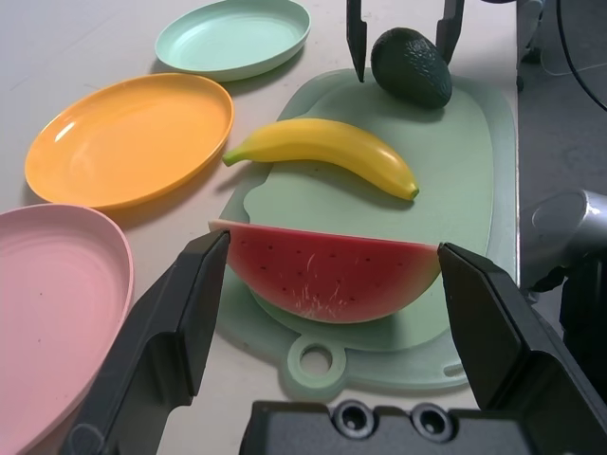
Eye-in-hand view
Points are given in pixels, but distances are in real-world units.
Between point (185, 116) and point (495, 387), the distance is 0.390 metres.
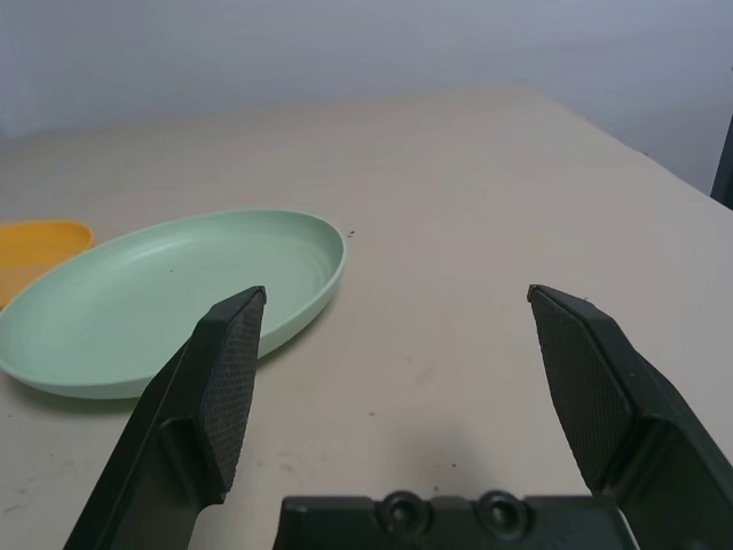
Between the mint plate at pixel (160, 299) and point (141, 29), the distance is 0.642 metres.
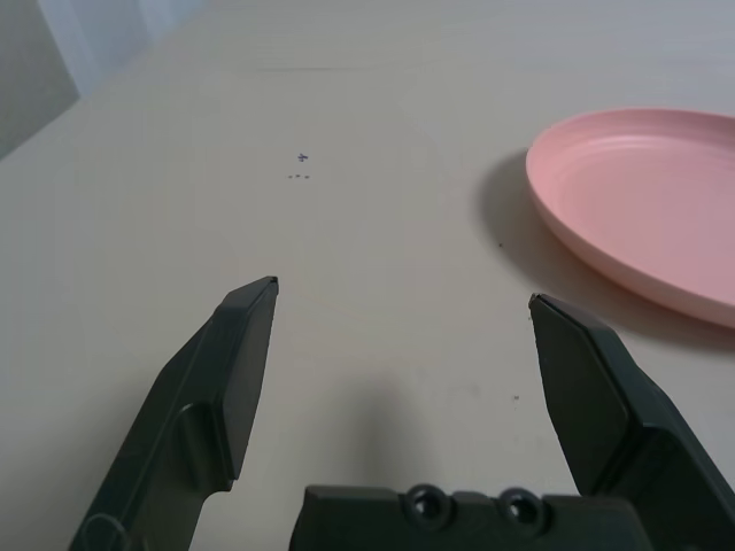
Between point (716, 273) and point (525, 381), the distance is 0.112 metres.
